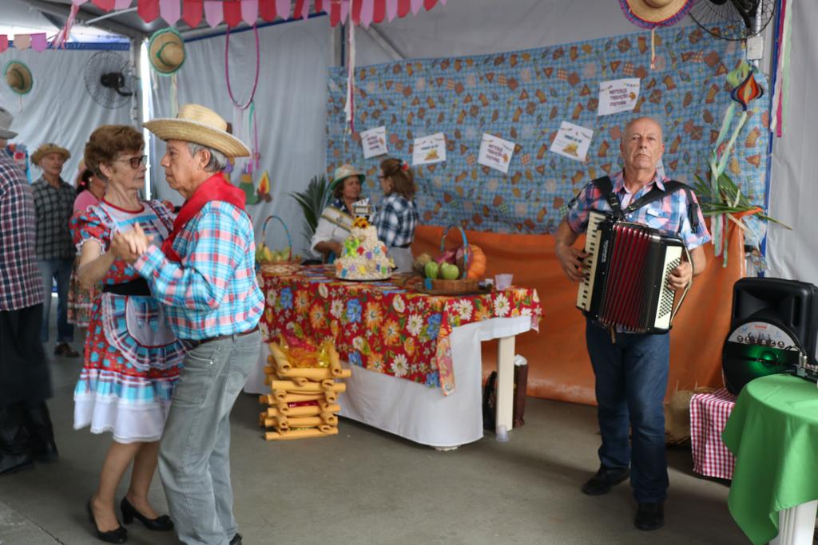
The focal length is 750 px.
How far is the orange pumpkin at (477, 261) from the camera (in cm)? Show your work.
Opposite edges: (477, 245), (474, 279)
Real size: about 19.0 cm
Apparent size = sqrt((477 - 474)^2 + (279 - 245)^2) = 34 px
Distance from the camera = focal length * real size / apparent size = 750 * 19.0 / 34 = 419.1 cm
